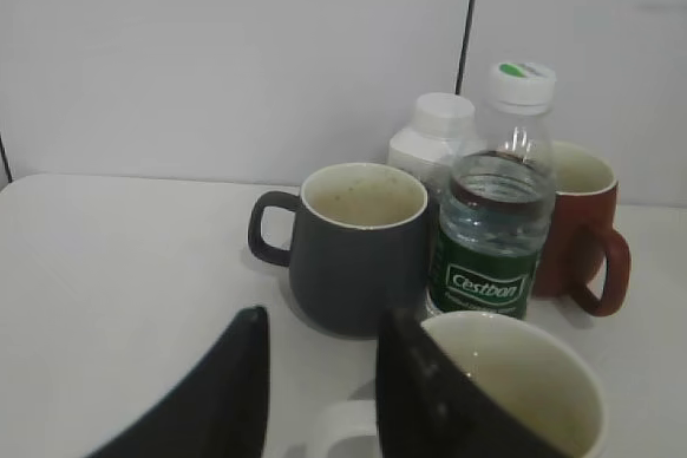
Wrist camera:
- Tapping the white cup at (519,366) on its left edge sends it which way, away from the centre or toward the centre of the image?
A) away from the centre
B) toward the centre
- A
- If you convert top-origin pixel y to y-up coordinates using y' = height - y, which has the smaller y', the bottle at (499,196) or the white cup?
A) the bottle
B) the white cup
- B
